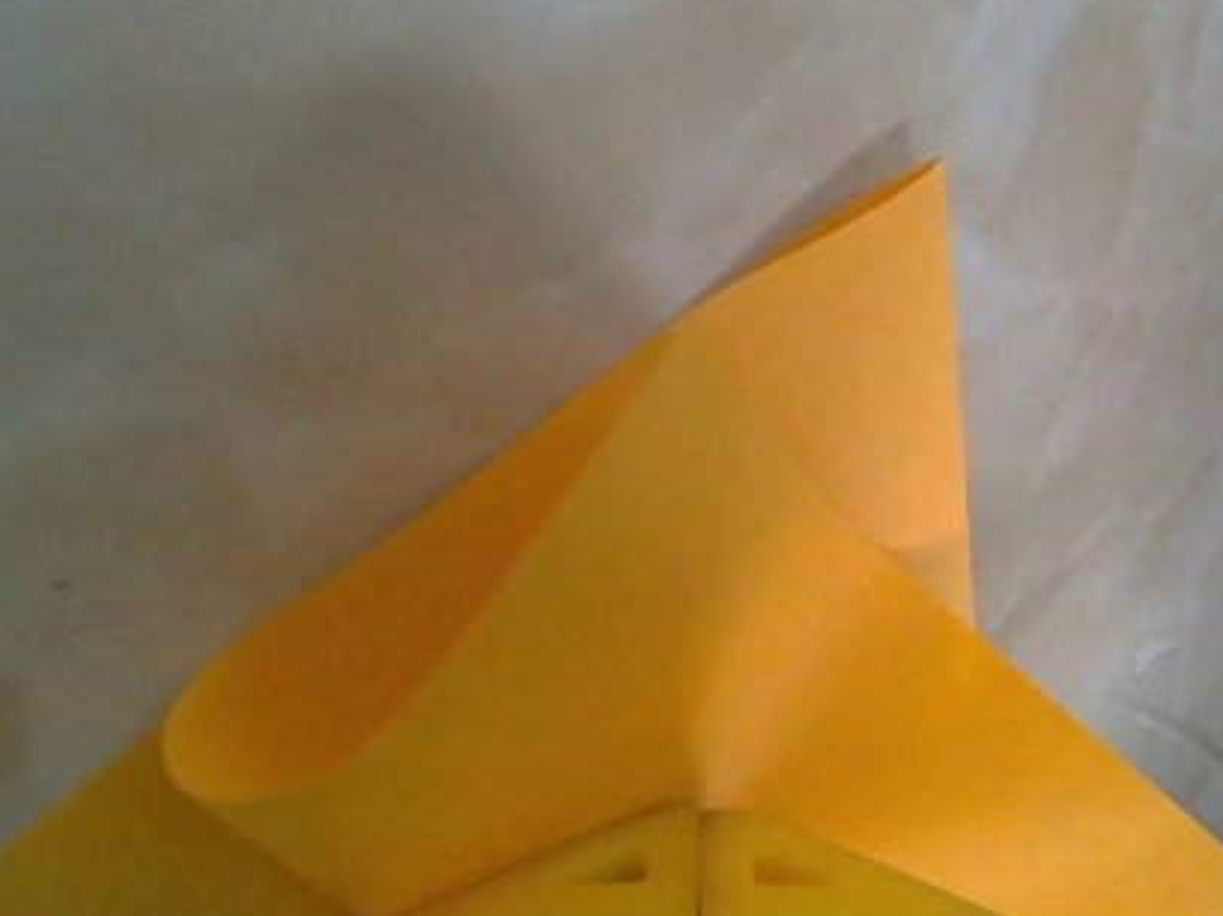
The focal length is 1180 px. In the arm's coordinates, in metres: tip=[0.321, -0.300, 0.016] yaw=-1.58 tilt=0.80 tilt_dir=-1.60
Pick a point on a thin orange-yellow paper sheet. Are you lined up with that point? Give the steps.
Thin orange-yellow paper sheet: at (696, 595)
Where the gripper would land if lowered straight down: (681, 858)
Offset right in the image ≈ -0.002 m
Offset up in the image ≈ 0.028 m
Image right, in the arm's axes = (cos(yaw), sin(yaw)) = (cos(-1.58), sin(-1.58)) = (-0.009, -1.000)
Image up, in the arm's axes = (-sin(yaw), cos(yaw)) = (1.000, -0.009)
Move = offset right × image right + offset up × image up = -0.002 × (-0.009, -1.000) + 0.028 × (1.000, -0.009) = (0.028, 0.002) m
New position = tip + move = (0.321, -0.300) + (0.028, 0.002) = (0.349, -0.298) m
Distance to move = √(0.028² + 0.002²) = 0.028 m
Lined up (within 0.02 m)? 0.028 ≥ 0.02, so no
